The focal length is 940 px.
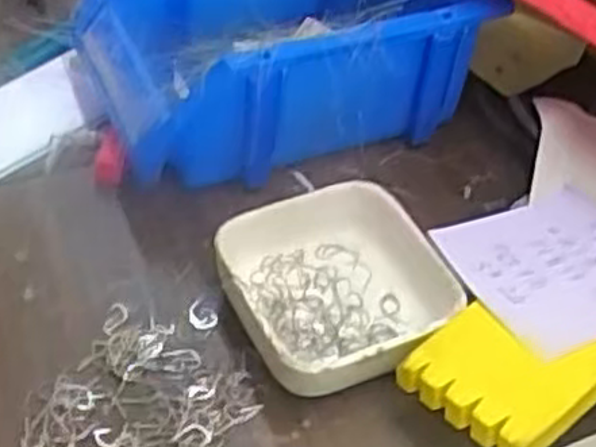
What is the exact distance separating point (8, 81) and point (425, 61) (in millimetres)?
215

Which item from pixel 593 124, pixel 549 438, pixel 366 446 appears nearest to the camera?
pixel 549 438

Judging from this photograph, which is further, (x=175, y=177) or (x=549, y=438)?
(x=175, y=177)

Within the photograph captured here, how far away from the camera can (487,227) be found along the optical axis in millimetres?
392

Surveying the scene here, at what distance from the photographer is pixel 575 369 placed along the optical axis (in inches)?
13.05

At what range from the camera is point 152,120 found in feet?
1.34

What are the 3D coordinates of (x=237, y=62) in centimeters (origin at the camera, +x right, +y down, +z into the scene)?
(-2.4, -6.4, 37.2)

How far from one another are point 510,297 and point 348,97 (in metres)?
0.12

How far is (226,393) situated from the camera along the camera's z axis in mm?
363

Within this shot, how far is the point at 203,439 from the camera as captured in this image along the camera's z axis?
13.83 inches

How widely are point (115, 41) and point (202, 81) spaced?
0.10 meters

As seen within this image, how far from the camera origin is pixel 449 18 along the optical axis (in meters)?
0.40

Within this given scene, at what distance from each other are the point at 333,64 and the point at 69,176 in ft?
0.46

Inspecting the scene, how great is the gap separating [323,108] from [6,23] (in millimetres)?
223

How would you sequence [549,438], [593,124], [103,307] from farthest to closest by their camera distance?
[593,124]
[103,307]
[549,438]

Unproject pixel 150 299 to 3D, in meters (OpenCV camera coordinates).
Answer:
(-0.063, 0.032, 0.402)

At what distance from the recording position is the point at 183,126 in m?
0.40

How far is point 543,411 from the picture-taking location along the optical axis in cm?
32.0

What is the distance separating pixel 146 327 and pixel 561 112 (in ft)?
0.70

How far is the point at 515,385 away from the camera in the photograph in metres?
0.33

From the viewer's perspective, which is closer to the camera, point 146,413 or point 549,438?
point 549,438

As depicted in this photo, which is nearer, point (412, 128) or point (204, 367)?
point (204, 367)

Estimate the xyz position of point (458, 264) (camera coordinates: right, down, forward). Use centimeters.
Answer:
(6.3, 1.6, 37.5)
